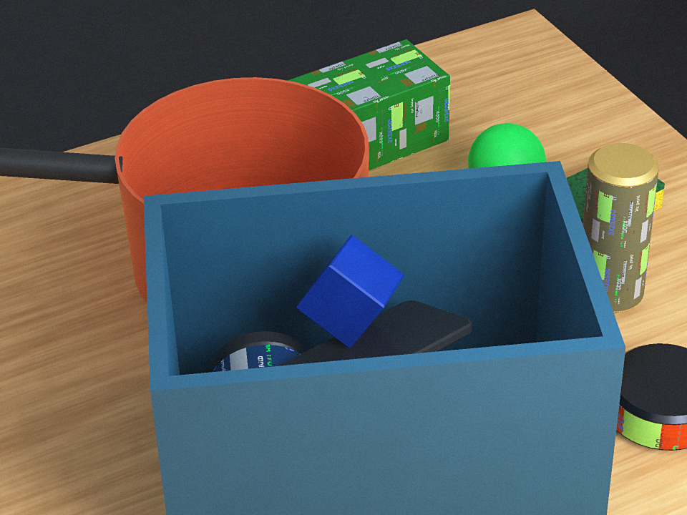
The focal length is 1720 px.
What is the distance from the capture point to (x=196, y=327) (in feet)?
4.221

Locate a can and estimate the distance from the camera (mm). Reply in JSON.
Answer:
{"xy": [621, 219], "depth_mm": 1301}

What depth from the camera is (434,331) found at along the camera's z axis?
1.218 m

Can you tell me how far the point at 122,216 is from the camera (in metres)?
1.476

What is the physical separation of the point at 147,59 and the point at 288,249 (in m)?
1.773

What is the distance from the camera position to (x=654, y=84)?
2.871 metres

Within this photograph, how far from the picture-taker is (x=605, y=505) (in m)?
1.180

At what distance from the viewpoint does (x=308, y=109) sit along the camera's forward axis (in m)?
1.429

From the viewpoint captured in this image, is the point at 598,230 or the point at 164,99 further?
the point at 164,99

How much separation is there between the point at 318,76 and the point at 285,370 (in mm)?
489

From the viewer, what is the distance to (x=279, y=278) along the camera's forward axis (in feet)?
4.150

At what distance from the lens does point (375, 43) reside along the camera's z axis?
2987 millimetres

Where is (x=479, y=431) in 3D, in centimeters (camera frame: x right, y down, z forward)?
(8.9, 11.4, 112.0)

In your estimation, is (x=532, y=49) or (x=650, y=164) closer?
(x=650, y=164)

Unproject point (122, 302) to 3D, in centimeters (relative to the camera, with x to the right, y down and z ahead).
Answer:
(-17.9, 3.7, 138.9)

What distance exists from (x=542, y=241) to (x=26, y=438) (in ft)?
1.340

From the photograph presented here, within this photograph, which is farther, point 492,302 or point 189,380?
point 492,302

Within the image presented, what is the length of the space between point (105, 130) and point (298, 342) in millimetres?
1617
